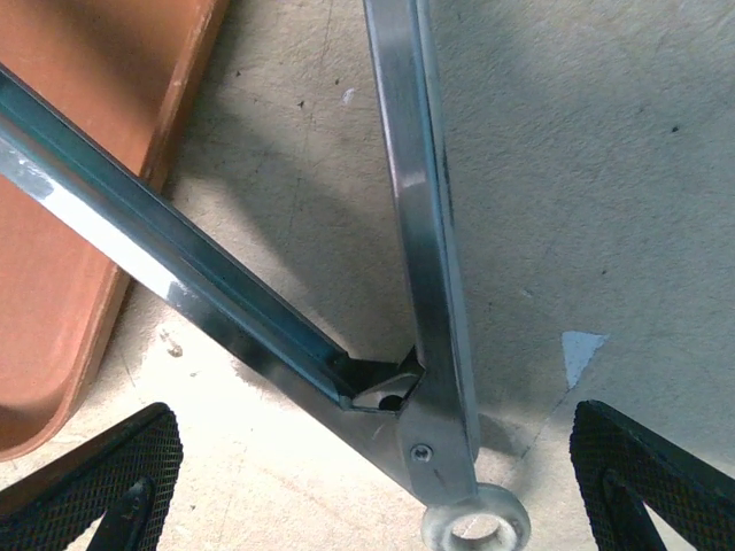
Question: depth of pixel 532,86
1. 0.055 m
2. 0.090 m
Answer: 2.

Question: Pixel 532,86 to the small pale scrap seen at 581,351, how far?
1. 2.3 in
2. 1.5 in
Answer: 1.

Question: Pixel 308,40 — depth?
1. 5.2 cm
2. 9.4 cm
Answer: 2.

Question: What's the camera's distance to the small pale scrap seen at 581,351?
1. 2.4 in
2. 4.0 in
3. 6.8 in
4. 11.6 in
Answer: 2.

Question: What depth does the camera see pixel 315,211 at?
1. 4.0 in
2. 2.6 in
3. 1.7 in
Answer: 1.

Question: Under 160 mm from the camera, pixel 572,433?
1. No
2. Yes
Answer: 2.

